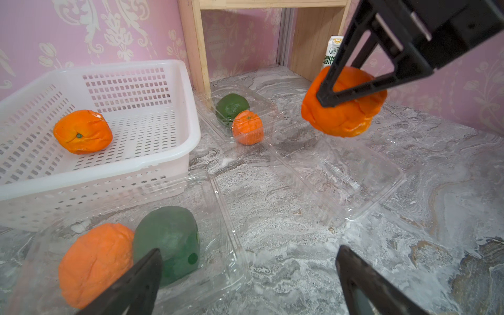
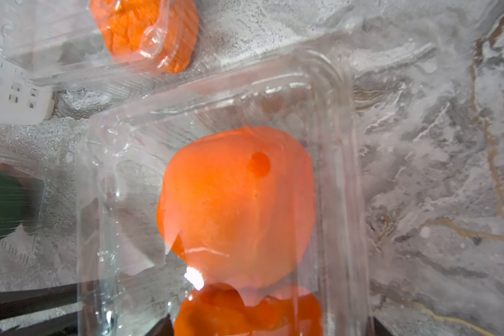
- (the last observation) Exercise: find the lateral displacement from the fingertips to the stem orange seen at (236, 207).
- 0.5 inches to the left
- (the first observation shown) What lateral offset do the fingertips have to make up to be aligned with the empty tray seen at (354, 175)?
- 7.2 inches to the right
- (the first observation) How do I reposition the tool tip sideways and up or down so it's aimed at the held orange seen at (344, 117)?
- 3.6 inches to the right, then 1.6 inches up
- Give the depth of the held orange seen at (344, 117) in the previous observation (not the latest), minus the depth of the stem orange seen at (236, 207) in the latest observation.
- 2.8 inches
